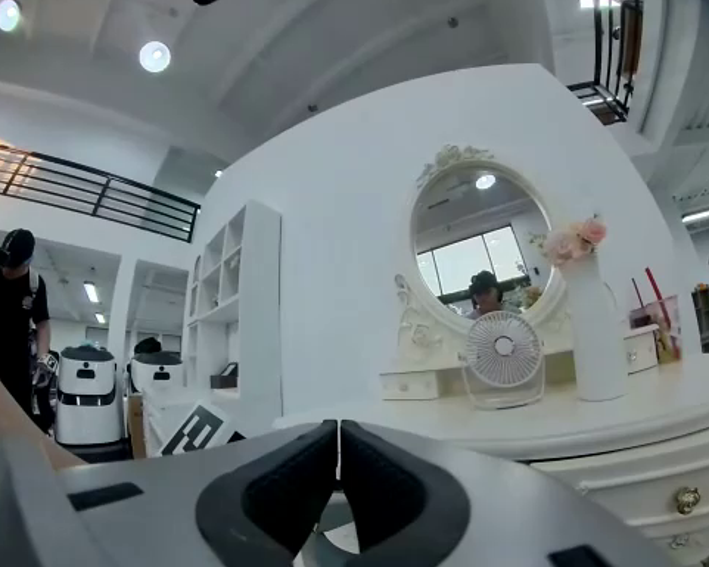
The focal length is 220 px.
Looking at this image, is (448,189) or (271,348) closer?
(448,189)

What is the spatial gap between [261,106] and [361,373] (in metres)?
5.90

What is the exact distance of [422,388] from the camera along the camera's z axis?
53.7cm

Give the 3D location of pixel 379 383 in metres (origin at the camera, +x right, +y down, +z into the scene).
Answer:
(0.077, 0.293, 0.613)

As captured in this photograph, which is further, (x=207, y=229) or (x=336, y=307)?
(x=207, y=229)

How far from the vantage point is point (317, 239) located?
112.5 cm

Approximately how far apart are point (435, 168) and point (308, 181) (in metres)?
0.79

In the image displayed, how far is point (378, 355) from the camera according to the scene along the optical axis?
78.1 cm

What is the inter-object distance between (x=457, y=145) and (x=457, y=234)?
386 mm

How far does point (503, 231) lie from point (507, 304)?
235 millimetres

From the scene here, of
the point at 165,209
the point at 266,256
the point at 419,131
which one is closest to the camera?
the point at 419,131

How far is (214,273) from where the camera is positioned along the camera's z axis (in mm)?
1367

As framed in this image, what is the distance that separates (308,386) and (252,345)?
1.134 feet

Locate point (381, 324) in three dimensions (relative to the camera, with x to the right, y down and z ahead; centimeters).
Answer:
(9.9, 15.1, 80.6)

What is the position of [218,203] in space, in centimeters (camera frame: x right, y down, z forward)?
(-162.2, -100.8, 238.8)

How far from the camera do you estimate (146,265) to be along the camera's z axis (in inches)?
94.31

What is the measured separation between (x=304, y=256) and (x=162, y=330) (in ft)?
15.76

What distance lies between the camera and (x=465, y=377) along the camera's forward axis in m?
0.39

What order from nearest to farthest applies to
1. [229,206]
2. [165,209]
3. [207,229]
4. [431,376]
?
[431,376] < [229,206] < [207,229] < [165,209]

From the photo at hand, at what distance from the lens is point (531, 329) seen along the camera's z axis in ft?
1.20

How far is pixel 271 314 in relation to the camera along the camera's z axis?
1.14 meters

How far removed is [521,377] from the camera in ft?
1.07

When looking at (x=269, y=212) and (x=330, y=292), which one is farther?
(x=269, y=212)
